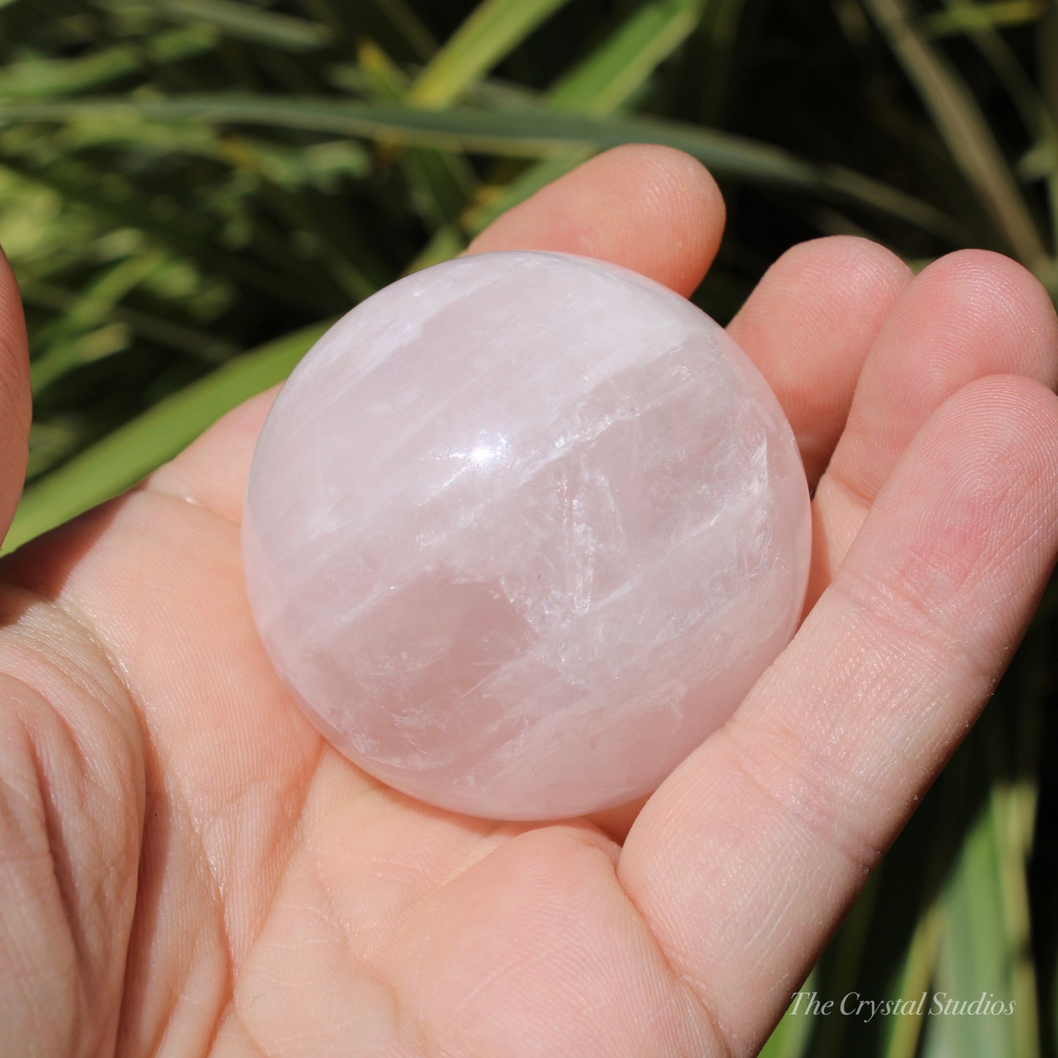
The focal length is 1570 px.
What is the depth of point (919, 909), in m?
0.194
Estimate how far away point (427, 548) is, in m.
0.157
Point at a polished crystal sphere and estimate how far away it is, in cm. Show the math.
Position in the image: (526, 535)
Edge pixels: (335, 747), (712, 323)
Span in pixels = sqrt((712 - 335)^2 + (747 - 323)^2) = 567 px
True span ≈ 5.8 cm
Depth = focal length * true span / span in pixels = 1570 * 5.8 / 567 = 16.1 cm
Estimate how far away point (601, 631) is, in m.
0.157
